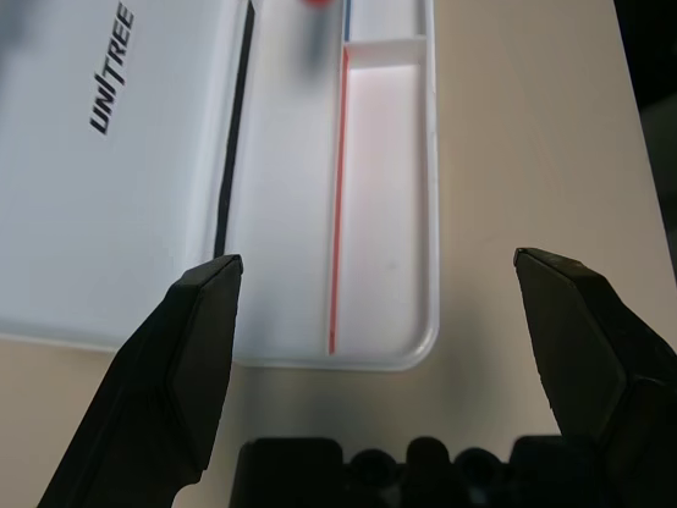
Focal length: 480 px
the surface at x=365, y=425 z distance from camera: 0.17m
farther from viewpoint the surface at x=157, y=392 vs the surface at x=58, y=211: the surface at x=58, y=211
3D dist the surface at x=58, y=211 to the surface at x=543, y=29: 0.21m
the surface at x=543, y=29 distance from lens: 0.21m
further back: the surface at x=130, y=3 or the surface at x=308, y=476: the surface at x=130, y=3
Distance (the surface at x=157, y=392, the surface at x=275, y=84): 0.17m
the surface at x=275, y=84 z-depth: 0.21m
